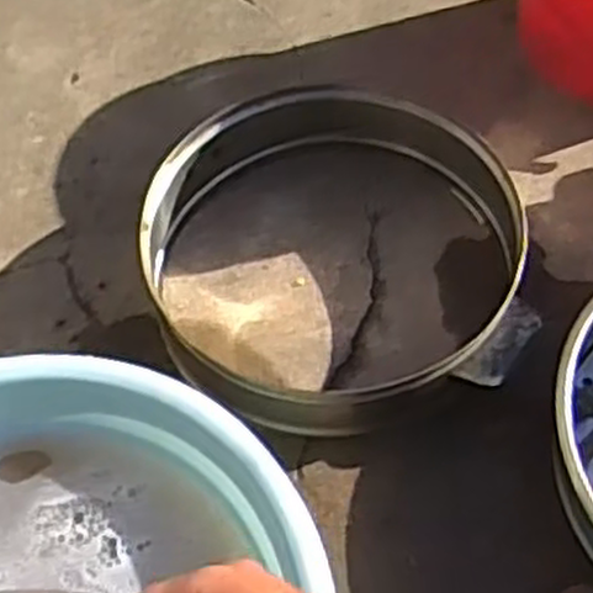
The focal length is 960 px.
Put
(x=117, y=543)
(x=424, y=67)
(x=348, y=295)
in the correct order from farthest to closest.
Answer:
(x=424, y=67)
(x=348, y=295)
(x=117, y=543)

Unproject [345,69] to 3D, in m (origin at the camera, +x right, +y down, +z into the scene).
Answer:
(0.049, -0.223, 0.946)

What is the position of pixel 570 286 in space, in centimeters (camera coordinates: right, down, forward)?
(23.6, -0.9, 81.5)

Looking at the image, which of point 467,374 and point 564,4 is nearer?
point 467,374

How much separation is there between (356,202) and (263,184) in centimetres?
8.7

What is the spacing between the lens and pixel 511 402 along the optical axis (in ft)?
2.309

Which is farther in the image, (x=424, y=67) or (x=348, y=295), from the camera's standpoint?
(x=424, y=67)

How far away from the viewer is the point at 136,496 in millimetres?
631

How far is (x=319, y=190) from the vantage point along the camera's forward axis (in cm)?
87.3

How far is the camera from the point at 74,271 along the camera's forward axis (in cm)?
84.4

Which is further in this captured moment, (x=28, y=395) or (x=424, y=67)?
(x=424, y=67)

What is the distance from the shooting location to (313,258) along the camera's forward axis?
839mm

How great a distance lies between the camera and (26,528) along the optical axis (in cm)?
62.4

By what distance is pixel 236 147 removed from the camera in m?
0.847

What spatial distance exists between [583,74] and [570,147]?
6.8 cm

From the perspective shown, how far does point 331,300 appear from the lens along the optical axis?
811mm

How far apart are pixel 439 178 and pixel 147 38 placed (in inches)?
13.65

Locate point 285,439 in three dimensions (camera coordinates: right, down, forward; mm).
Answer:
(-8, 111, 753)

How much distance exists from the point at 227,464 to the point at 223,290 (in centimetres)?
24.9

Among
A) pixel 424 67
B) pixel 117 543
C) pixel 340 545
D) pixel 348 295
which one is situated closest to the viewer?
pixel 117 543

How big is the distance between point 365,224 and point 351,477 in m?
0.237

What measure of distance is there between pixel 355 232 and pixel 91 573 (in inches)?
14.86

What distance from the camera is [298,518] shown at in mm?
568
